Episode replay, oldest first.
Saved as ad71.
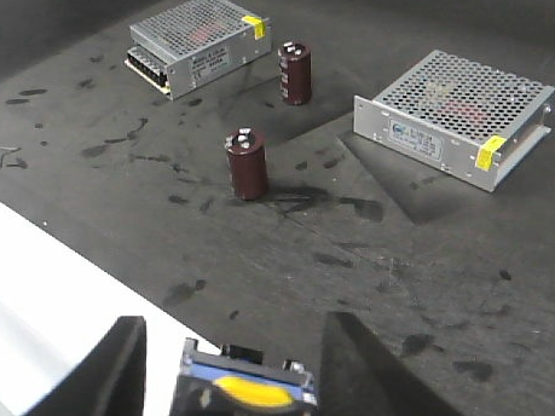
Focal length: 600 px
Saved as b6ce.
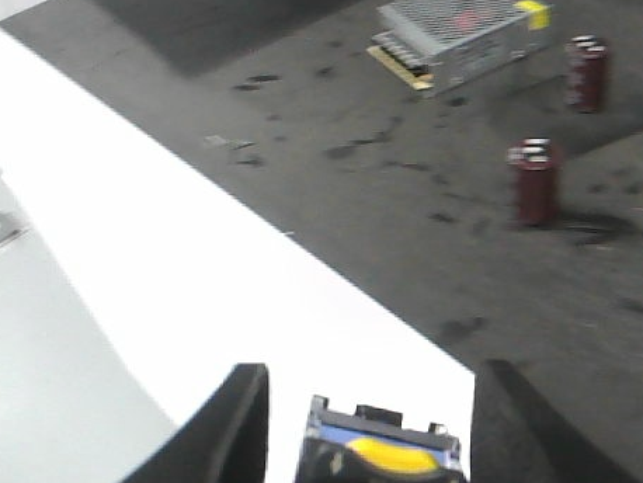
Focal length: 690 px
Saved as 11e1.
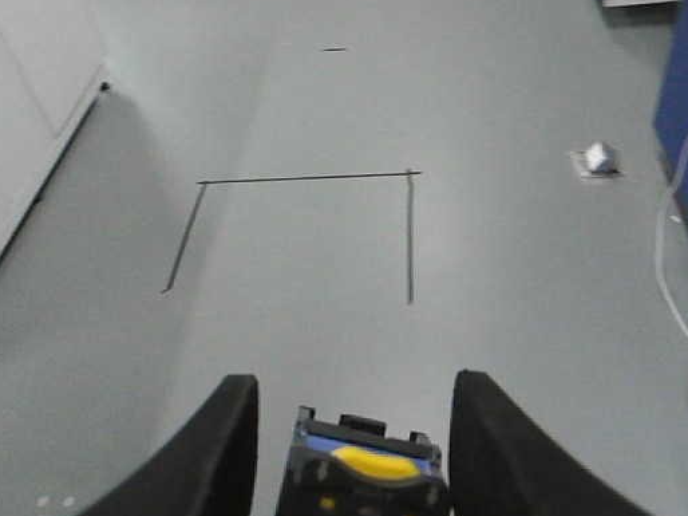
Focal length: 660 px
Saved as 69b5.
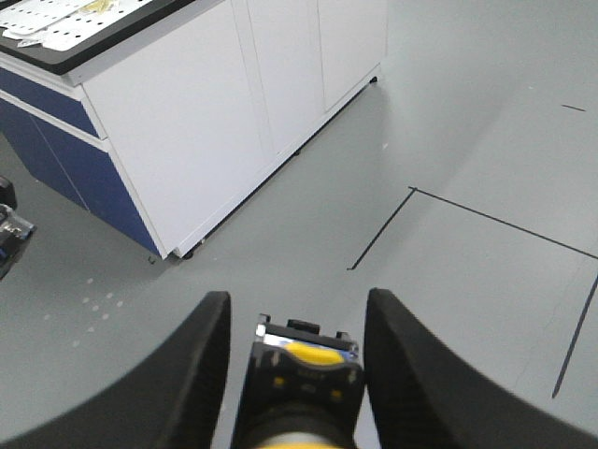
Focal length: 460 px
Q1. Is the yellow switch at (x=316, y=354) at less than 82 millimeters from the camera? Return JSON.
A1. {"estimate": false}

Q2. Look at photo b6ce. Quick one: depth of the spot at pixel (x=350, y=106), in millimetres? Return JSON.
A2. {"estimate_mm": 581}

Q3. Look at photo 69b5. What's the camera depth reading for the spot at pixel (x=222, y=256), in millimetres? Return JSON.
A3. {"estimate_mm": 1546}

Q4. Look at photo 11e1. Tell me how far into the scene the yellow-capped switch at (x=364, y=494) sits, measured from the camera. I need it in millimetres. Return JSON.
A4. {"estimate_mm": 112}

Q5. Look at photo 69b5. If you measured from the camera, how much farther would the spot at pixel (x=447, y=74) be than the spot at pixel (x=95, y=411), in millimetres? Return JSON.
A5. {"estimate_mm": 2122}

